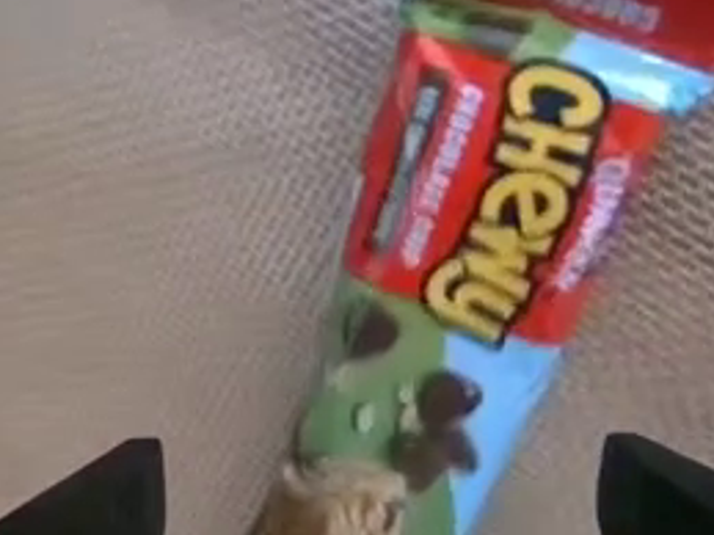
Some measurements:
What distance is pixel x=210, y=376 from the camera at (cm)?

14.6cm or so.

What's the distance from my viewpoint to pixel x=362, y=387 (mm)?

Maybe 120mm.

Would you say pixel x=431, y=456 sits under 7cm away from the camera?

No

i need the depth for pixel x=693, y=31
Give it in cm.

About 10.7cm.

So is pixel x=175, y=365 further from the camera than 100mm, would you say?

Yes

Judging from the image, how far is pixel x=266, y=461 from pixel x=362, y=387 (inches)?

Looks like 1.3in.

